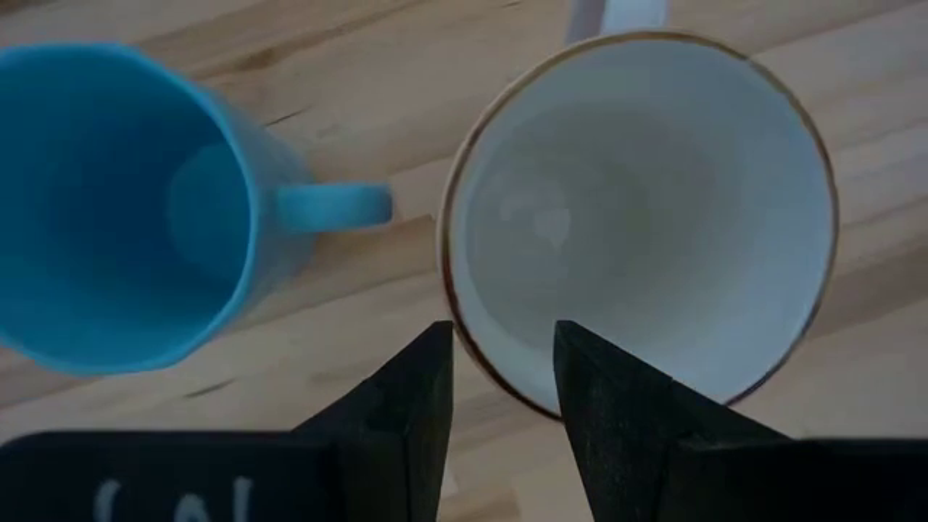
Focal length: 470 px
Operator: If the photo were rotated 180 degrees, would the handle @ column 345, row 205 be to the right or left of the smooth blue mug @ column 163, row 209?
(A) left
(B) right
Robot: (A) left
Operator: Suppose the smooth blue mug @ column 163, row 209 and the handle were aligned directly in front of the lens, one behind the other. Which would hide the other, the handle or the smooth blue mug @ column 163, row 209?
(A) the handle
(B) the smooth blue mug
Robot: (A) the handle
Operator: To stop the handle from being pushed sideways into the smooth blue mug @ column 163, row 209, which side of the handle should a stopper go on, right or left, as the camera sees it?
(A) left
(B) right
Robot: (A) left
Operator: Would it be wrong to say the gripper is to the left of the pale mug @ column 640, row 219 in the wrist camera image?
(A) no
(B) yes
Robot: (A) no
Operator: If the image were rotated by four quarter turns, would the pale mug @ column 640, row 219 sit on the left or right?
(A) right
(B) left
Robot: (A) right
